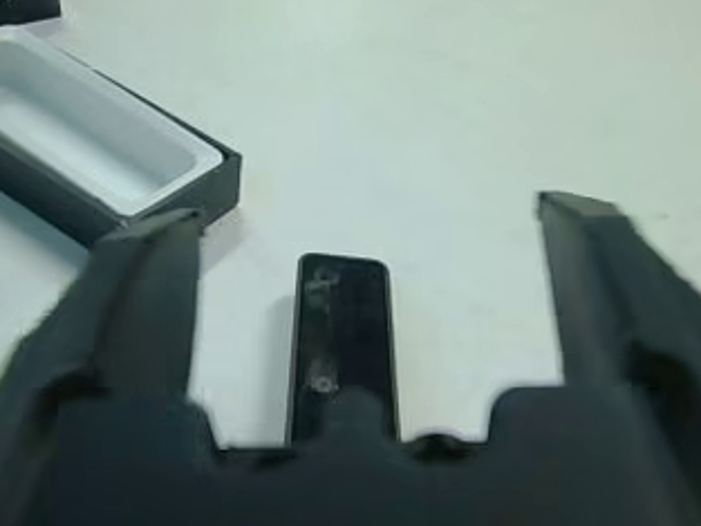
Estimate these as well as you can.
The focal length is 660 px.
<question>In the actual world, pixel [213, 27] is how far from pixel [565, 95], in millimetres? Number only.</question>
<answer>171</answer>
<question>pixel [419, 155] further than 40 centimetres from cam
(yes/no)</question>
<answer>No</answer>
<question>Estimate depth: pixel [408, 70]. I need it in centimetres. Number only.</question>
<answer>31.1</answer>
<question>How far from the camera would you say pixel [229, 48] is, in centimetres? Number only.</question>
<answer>29.7</answer>
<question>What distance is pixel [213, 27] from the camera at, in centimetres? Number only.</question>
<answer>30.9</answer>
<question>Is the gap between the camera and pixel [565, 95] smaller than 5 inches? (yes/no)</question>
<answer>No</answer>
